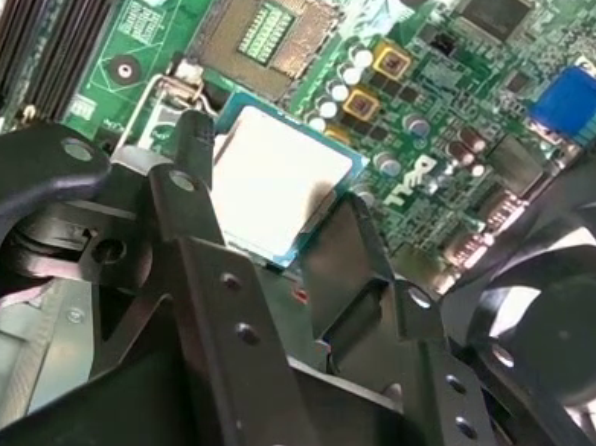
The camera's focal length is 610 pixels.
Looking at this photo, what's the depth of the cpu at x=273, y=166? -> It's about 0.147 meters away.
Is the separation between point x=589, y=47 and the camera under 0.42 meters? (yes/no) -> Yes
